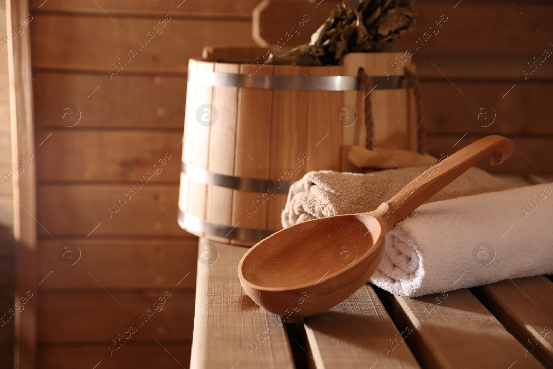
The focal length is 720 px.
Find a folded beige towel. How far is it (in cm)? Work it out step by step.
Position in the image: (369, 191)
Endpoints: (286, 201), (505, 183)
Size in pixels = √((505 − 286)² + (201 − 183)²) = 220 px
Actual size ≈ 25.2 cm
Distance = focal length × actual size ÷ size in pixels = 720 × 25.2 ÷ 220 = 82.5 cm
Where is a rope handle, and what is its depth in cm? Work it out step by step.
Position in the image: (369, 108)
Endpoints: (357, 75), (424, 132)
Size in pixels = √((424 − 357)² + (132 − 75)²) = 88 px
Actual size ≈ 10.8 cm
Distance = focal length × actual size ÷ size in pixels = 720 × 10.8 ÷ 88 = 88.4 cm
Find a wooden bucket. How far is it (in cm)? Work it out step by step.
Position in the image: (279, 132)
Endpoints: (181, 182), (413, 68)
Size in pixels = √((413 − 181)² + (182 − 68)²) = 258 px
Actual size ≈ 31.4 cm
Distance = focal length × actual size ÷ size in pixels = 720 × 31.4 ÷ 258 = 87.6 cm
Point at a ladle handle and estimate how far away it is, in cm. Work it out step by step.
Position in the image: (444, 175)
Endpoints: (384, 215), (506, 138)
Size in pixels = √((506 − 384)² + (215 − 138)²) = 144 px
Actual size ≈ 16.0 cm
Distance = focal length × actual size ÷ size in pixels = 720 × 16.0 ÷ 144 = 80.0 cm
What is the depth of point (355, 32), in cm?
89.7
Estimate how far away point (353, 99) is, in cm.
86.9
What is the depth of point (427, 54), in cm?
120.4
